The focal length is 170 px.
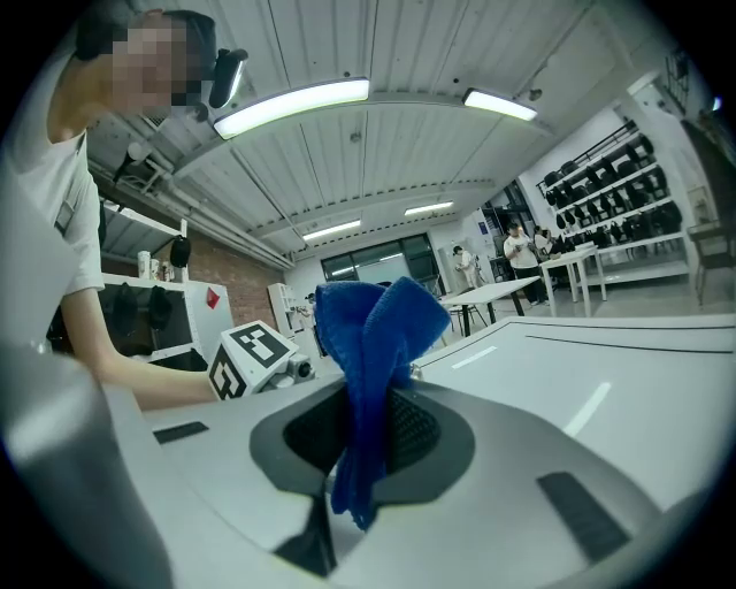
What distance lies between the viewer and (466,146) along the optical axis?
6.788ft

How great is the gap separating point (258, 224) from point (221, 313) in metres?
2.12

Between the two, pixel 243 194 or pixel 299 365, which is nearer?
pixel 299 365

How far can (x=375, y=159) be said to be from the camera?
2.12 meters

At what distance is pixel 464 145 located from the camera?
204.1 centimetres

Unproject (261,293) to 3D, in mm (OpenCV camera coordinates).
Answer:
(-2138, 76, 3110)

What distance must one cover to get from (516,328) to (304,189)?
2.88 metres

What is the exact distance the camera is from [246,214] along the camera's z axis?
2310mm

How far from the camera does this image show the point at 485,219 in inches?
173.52

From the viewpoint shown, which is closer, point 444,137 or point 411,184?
point 444,137

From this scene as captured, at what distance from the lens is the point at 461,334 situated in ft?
8.07

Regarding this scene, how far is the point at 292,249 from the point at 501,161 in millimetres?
5112

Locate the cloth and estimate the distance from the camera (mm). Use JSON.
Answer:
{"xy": [375, 367], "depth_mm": 89}

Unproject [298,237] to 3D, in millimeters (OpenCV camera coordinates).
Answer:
(-1611, -1189, 3672)

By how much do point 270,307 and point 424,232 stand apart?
169.88 inches

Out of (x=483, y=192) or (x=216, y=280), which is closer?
(x=216, y=280)

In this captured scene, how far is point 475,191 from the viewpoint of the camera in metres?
3.39

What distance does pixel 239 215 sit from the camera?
88.79 inches
